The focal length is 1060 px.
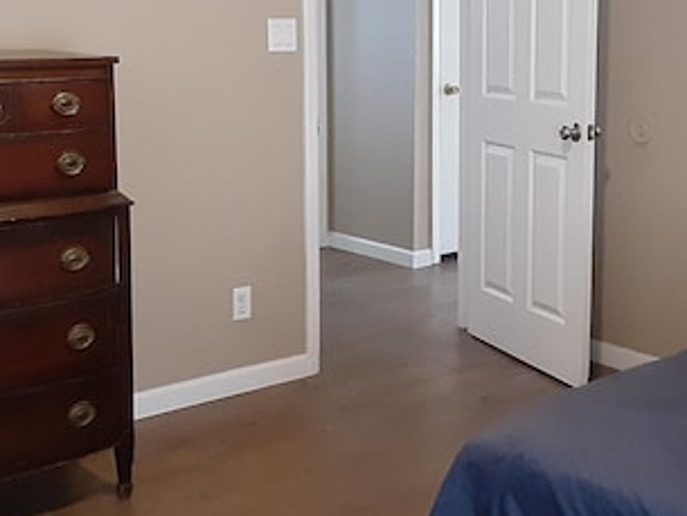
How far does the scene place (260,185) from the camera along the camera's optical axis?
382cm

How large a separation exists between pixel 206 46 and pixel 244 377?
1.19 meters

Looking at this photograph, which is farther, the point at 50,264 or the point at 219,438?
the point at 219,438

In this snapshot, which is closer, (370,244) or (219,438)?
(219,438)

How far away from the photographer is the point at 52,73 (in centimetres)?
277

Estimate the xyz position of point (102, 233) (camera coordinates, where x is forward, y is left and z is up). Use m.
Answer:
(2.93, 0.65, 0.07)

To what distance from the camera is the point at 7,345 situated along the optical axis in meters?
2.82

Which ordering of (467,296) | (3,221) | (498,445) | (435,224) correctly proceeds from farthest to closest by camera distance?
(435,224), (467,296), (3,221), (498,445)

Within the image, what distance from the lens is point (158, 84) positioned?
351cm

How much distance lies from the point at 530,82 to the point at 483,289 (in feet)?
3.03

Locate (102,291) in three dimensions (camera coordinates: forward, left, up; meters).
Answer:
(2.96, 0.65, -0.09)

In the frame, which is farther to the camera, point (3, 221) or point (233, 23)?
point (233, 23)

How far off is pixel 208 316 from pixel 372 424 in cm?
69

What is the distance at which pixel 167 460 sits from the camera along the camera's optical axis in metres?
3.37

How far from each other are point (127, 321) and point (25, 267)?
13.2 inches

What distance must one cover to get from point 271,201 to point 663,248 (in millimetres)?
1433

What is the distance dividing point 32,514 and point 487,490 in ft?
5.33

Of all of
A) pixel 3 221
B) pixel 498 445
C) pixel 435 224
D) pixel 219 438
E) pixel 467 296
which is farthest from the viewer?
pixel 435 224

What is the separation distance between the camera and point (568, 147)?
148 inches

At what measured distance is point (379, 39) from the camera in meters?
5.78

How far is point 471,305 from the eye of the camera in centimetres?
449

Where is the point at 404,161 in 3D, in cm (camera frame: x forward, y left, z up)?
(572, -33, 53)

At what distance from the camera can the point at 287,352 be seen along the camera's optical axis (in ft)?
13.2
